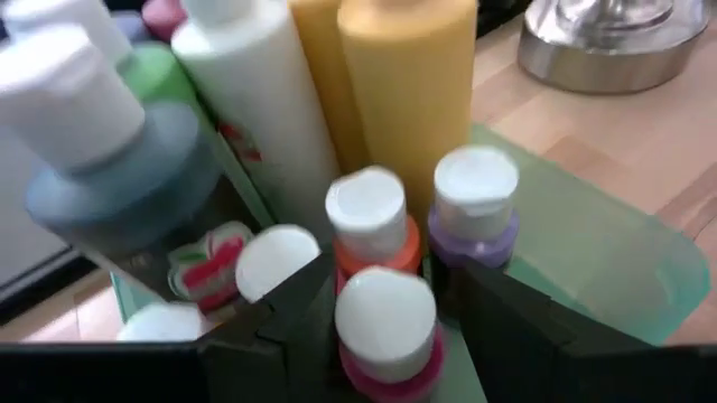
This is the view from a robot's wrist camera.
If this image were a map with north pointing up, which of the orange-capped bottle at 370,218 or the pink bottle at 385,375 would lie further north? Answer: The orange-capped bottle.
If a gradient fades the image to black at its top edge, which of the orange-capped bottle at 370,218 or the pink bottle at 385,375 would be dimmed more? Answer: The orange-capped bottle.
